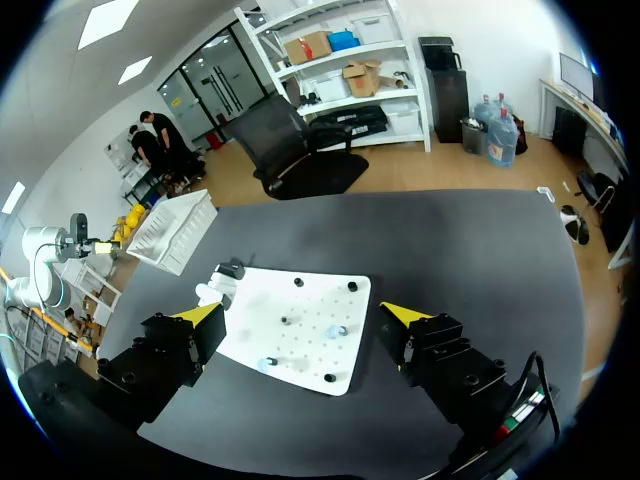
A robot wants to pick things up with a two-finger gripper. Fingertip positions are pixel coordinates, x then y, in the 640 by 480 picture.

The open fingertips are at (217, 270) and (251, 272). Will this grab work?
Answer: Yes

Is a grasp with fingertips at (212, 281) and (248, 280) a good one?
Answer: No

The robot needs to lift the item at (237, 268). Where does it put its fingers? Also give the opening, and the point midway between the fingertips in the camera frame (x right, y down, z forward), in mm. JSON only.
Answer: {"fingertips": [[227, 283], [237, 263]], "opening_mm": 43, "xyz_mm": [-138, 73, 365]}

